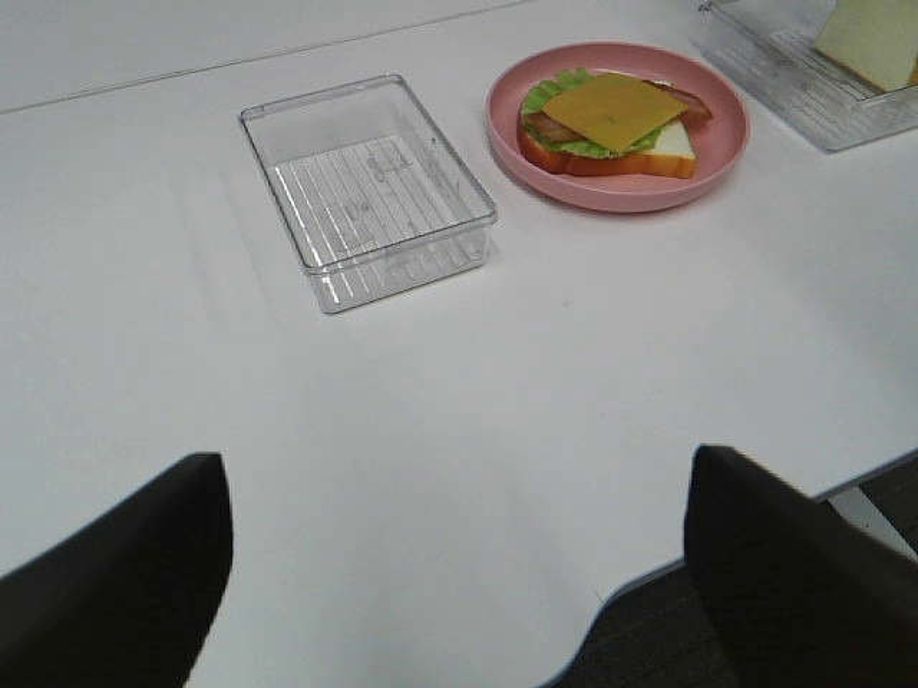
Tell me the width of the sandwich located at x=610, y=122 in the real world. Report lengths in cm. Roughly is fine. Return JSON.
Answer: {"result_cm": 13}
